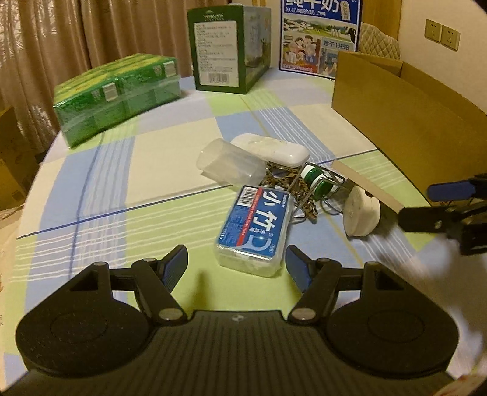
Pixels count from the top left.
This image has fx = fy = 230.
The green shrink-wrapped pack sits toward which compass direction, west or east, if this photo was taken with the camera level and looking south? east
A puck slides from the green shrink-wrapped pack horizontally toward the left border of the image. Will it go over the image's central vertical line? no
